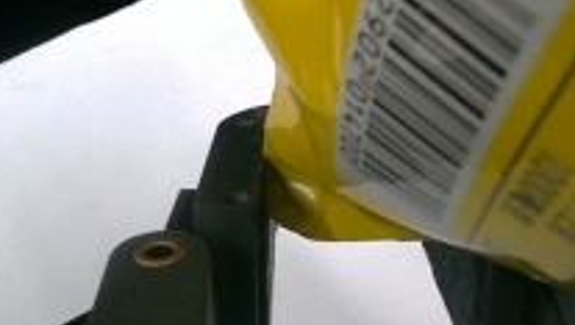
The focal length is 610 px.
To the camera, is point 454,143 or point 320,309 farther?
point 320,309

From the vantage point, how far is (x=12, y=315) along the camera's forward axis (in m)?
0.259

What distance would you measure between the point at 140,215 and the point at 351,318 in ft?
0.362

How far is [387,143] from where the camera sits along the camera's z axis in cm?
6.6

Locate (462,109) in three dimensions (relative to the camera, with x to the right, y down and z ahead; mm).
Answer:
(16, -5, 54)

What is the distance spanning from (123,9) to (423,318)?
0.282m

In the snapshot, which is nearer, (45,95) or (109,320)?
(109,320)

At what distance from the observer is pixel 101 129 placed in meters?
0.324

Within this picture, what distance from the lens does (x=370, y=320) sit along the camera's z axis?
0.757 feet

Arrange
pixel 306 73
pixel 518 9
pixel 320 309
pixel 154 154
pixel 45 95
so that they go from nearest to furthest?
pixel 518 9
pixel 306 73
pixel 320 309
pixel 154 154
pixel 45 95

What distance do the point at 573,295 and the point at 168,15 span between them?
353mm

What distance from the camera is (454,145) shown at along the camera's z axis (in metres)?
0.058

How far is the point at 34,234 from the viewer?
285mm

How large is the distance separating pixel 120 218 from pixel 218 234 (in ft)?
0.703

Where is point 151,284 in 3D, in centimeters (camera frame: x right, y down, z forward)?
(-1.5, 1.3, 6.7)

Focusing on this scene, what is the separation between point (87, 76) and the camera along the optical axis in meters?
0.355

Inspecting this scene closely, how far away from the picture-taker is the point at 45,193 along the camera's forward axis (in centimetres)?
30.1

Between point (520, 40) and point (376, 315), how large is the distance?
19.8cm

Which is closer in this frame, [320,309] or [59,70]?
[320,309]

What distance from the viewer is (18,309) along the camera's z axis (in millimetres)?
261

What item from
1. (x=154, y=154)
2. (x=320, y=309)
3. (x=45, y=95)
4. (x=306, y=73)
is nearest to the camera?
(x=306, y=73)

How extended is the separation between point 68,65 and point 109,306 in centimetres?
33.1

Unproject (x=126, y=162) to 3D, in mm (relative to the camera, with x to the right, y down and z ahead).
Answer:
(-81, 0, 306)
